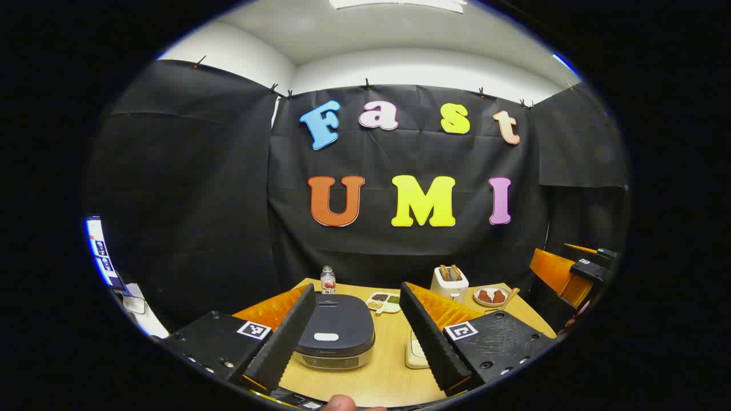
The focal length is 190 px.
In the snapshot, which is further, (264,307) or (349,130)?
(349,130)

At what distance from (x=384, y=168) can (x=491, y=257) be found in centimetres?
80.2

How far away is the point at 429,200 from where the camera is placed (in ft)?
2.886

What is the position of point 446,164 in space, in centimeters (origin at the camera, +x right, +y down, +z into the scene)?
(43.3, -25.2, 86.2)

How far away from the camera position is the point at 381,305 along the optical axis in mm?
617

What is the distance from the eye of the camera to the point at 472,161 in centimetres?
82.9

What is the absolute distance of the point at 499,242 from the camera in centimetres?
76.8

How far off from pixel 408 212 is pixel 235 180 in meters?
0.896

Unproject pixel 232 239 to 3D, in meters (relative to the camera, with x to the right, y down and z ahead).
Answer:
(-0.650, 0.182, 0.720)

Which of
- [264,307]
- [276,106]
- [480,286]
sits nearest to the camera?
[264,307]

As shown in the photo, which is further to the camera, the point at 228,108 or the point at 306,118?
the point at 306,118

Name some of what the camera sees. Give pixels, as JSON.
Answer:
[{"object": "wooden table", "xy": [393, 371]}, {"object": "pale oblong button", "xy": [325, 337]}]

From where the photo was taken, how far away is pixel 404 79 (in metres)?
0.912

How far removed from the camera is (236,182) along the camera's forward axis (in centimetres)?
74.0

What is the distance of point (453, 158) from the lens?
0.850 metres

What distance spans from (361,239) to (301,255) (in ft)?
1.184

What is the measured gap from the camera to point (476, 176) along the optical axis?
2.730 ft

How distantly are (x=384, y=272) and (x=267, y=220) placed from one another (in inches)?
28.11
